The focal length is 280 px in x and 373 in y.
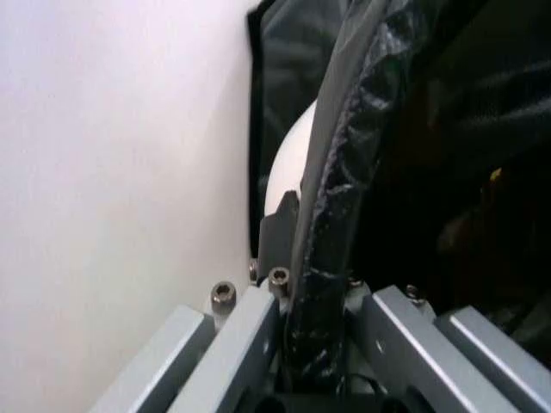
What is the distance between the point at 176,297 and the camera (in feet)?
1.303

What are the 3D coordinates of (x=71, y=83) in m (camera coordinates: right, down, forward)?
(-0.220, -0.102, 0.297)

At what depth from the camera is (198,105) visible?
35.4cm

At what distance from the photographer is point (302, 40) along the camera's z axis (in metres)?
0.347

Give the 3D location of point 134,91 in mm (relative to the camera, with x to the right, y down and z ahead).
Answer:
(-164, -103, 322)

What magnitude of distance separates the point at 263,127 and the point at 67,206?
23.9 centimetres

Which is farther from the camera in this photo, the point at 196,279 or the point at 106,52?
the point at 196,279

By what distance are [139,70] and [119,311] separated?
0.766 feet

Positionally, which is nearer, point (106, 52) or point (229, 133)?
point (106, 52)

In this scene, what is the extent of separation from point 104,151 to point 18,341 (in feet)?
0.655

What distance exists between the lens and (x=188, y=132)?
357mm

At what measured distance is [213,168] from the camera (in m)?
0.379

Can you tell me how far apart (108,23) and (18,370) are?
0.328 meters

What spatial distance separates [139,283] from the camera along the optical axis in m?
0.372

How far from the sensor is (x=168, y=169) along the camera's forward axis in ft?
1.168

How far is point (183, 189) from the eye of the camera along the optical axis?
0.370 metres

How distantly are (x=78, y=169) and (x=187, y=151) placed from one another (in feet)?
0.400

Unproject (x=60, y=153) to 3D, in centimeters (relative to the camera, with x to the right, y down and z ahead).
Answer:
(-23.9, -4.7, 30.6)

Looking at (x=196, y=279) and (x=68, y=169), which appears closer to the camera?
(x=68, y=169)

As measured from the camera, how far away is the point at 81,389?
372 mm

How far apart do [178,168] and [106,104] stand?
0.096 metres
